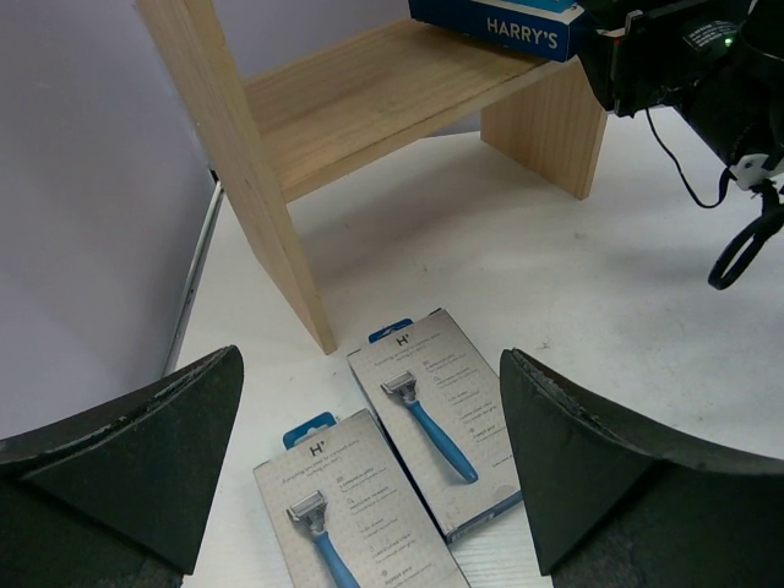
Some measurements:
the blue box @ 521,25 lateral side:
right
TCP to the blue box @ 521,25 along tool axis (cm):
36.3
